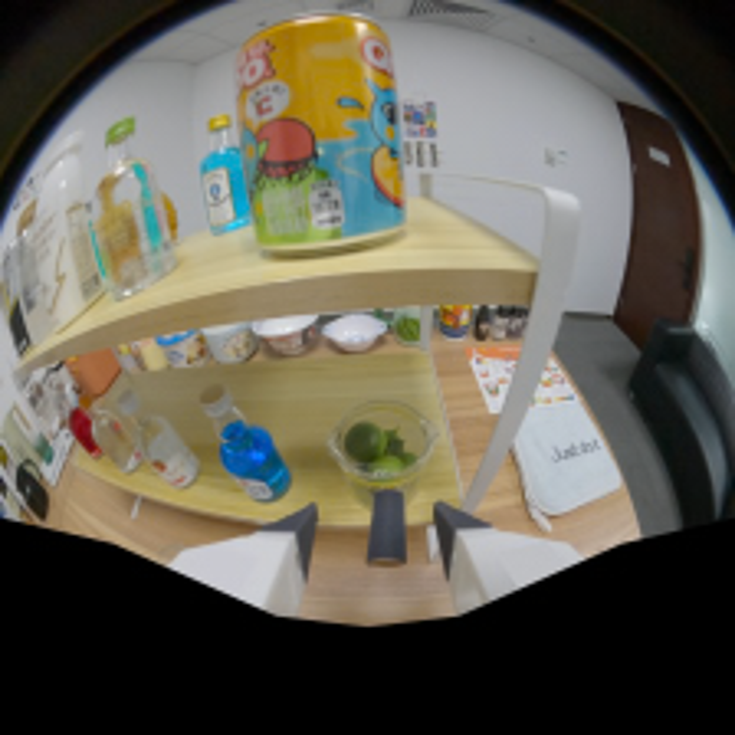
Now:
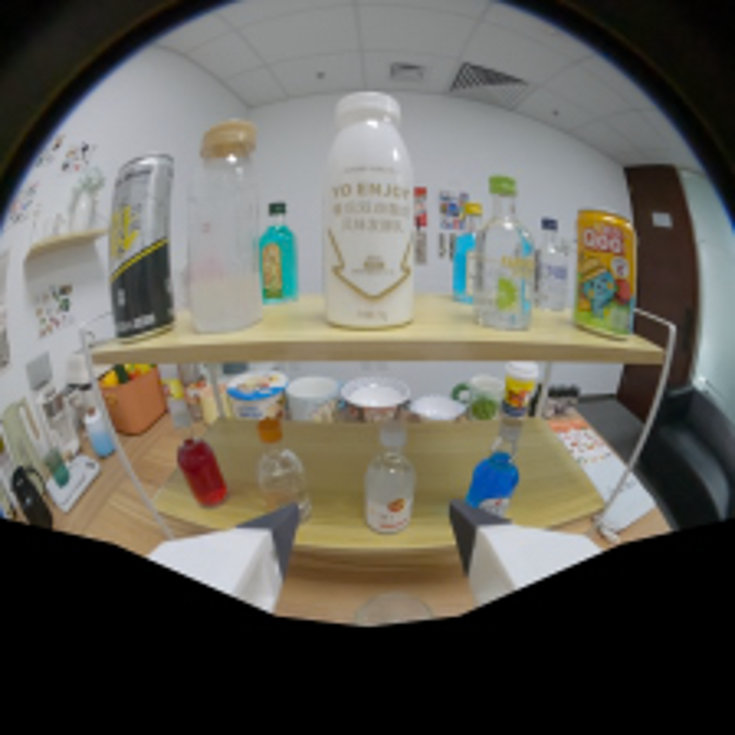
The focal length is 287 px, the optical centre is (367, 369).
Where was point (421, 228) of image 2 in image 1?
hidden
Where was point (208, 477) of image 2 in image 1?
[85, 435]
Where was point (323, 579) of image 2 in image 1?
[206, 518]
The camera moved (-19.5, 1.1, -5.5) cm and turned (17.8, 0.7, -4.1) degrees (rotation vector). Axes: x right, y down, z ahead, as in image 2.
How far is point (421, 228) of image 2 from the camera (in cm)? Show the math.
In image 1: hidden, so can't triangulate
Depth: about 173.0 cm
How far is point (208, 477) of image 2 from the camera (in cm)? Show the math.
In image 1: (85, 435)
Lens distortion: too large to triangulate
Depth: about 21.4 cm
